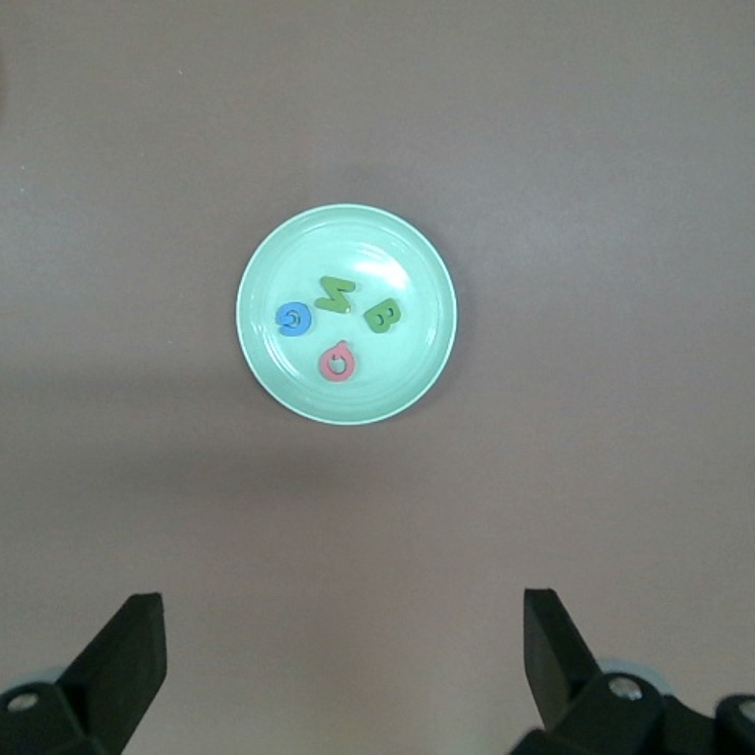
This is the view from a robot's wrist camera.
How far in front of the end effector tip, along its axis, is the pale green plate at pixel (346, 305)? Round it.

42 cm

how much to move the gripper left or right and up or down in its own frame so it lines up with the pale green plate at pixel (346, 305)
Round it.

Left 2 cm, up 8 cm

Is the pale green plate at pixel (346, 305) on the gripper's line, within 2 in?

No

